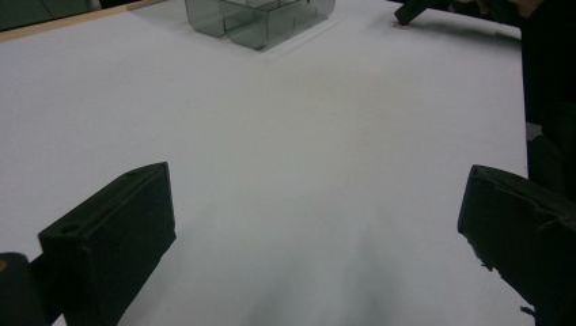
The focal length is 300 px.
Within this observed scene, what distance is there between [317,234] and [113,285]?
11.3 cm

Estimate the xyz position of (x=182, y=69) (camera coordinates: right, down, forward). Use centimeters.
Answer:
(-10.7, -9.5, 29.8)

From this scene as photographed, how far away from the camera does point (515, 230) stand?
7.1 centimetres

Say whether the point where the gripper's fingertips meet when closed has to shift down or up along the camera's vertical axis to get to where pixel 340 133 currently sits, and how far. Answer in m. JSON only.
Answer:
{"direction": "up", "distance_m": 0.031}

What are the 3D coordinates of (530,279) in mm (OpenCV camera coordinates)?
(56, 27, 68)

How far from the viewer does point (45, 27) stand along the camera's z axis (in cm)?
35.8

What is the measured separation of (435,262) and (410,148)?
9.6cm

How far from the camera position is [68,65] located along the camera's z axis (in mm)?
292

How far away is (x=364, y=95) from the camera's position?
28.0 cm

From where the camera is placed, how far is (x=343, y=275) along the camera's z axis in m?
0.145

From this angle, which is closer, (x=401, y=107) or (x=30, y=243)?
(x=30, y=243)

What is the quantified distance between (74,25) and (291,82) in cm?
29.9

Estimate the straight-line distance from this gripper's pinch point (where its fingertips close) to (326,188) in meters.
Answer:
0.077

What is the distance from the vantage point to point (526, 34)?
0.436m

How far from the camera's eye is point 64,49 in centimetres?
31.8

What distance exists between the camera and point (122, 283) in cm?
6.8

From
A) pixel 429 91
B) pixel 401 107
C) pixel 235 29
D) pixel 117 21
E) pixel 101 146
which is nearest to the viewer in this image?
pixel 101 146

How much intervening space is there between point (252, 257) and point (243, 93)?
166 millimetres

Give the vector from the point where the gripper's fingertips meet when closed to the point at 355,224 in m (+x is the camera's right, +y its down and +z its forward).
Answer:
(0.029, 0.028, 0.055)

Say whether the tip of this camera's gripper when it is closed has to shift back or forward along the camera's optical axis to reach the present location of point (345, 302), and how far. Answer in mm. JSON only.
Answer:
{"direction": "forward", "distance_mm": 22}

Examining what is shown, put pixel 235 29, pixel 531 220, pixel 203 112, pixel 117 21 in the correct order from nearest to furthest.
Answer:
pixel 531 220 → pixel 203 112 → pixel 235 29 → pixel 117 21

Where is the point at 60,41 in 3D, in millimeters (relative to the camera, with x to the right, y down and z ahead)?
(-259, -139, 333)

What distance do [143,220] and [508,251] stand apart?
0.093 metres

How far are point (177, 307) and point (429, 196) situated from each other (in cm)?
15.7

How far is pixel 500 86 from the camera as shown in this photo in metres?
0.311

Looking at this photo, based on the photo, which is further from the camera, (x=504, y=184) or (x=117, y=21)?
(x=117, y=21)
